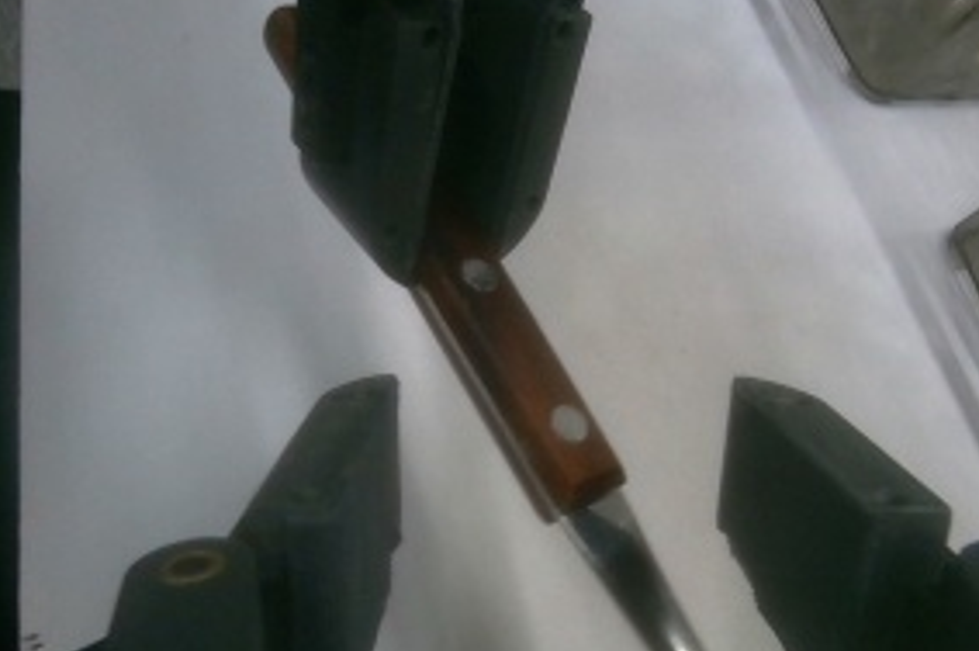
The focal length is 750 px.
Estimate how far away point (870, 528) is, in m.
0.07
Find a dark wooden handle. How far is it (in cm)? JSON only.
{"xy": [562, 458], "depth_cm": 10.2}
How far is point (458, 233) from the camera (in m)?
0.12
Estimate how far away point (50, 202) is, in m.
0.16
